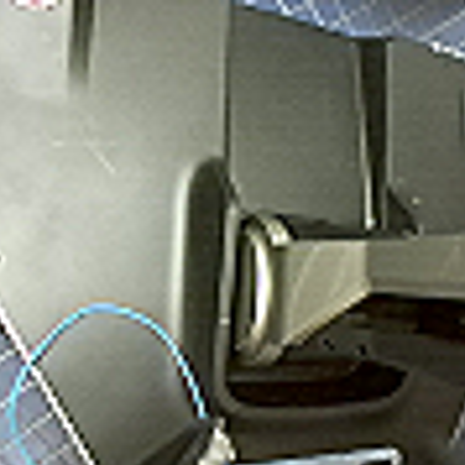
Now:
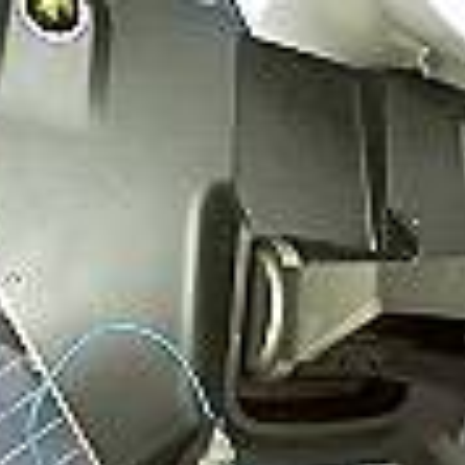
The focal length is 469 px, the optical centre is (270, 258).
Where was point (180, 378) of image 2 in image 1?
[169, 364]
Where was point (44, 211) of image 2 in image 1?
[23, 189]
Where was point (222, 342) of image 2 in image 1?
[211, 326]
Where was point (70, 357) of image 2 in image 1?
[53, 341]
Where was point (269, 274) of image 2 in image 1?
[258, 253]
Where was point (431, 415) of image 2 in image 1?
[429, 398]
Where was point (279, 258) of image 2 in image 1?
[269, 237]
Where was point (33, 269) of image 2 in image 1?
[13, 249]
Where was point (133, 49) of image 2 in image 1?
[116, 17]
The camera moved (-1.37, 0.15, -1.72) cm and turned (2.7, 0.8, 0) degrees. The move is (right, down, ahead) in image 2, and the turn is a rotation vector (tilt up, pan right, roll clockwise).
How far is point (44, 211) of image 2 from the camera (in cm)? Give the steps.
Same point in image 1: (23, 189)
Lens distortion: small
Corrected for the turn = (23, 189) rotated by (-2.7, -0.8, 0) degrees = (16, 211)
Shift in x = 16 - 44 = -28 px
Pixels from centre = 16 - 270 = -254 px
Depth = (focal length * move right - pixels from centre * move ahead) / shift = (469 * (-1.37) - (-254) * (-1.72)) / (-28) = (-642.53 - 436.88) / (-28) = -1079.41 / (-28) = 38.6 cm
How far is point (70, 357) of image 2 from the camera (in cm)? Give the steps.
Same point in image 1: (53, 341)
Lens distortion: small
Corrected for the turn = (53, 341) rotated by (-2.7, -0.8, 0) degrees = (43, 365)
Shift in x = 43 - 70 = -27 px
Pixels from centre = 43 - 270 = -227 px
Depth = (focal length * move right - pixels from centre * move ahead) / shift = (469 * (-1.37) - (-227) * (-1.72)) / (-27) = (-642.53 - 390.44) / (-27) = -1032.97 / (-27) = 38.3 cm
